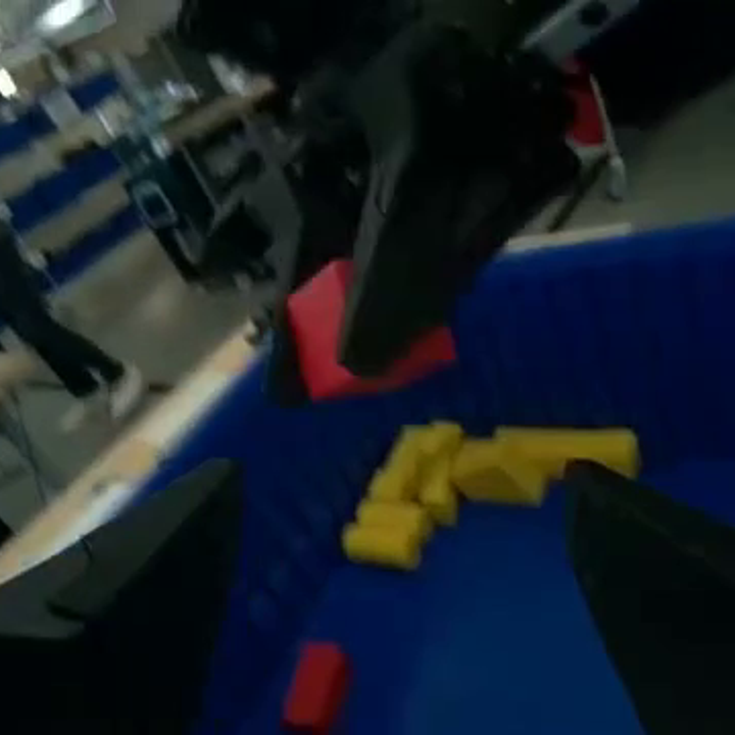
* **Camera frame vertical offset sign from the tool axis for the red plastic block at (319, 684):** down
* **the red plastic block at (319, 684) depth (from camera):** 47.2cm
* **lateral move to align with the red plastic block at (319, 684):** left: 3.3cm
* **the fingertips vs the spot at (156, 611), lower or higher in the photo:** higher
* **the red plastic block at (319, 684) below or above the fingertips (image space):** below
